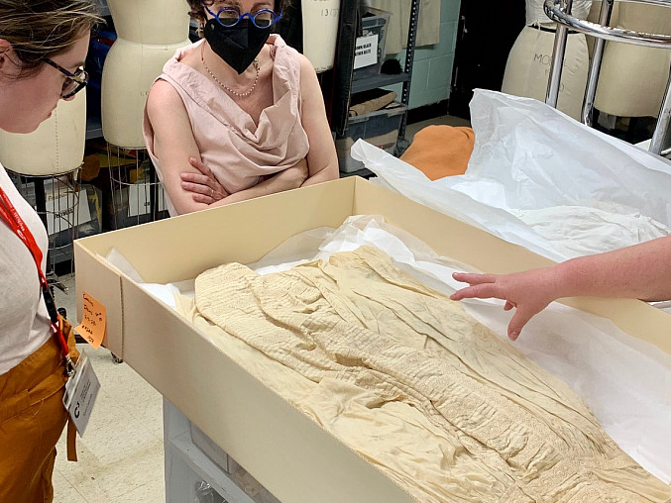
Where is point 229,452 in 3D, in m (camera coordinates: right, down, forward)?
(-0.15, 0.29, 1.11)

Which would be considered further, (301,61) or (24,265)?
(301,61)

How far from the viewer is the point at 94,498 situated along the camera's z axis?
2.12 metres

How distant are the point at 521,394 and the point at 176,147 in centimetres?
96

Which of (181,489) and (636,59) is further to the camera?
(636,59)

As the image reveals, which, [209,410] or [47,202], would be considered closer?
[209,410]

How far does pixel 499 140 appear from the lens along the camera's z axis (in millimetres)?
2121

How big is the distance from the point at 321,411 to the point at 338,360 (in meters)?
0.14

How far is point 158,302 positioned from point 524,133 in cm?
127

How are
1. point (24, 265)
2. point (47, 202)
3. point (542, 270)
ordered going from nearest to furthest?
point (24, 265), point (542, 270), point (47, 202)

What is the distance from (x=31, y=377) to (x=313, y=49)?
8.27 ft

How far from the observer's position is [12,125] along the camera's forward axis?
1.03m

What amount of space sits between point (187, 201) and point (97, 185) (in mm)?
1672

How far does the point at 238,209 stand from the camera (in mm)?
1580

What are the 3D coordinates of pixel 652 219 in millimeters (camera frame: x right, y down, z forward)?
(716, -73, 1796)

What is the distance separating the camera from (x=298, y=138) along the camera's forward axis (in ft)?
6.22

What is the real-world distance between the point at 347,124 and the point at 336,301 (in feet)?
7.86

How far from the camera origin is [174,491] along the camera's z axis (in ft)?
5.05

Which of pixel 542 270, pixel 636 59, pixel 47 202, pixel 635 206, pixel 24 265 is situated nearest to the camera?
pixel 24 265

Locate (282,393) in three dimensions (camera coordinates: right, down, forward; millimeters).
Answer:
(-80, 217, 1177)

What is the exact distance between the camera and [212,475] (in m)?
1.33

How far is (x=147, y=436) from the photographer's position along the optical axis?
237 centimetres

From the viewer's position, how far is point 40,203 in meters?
2.88
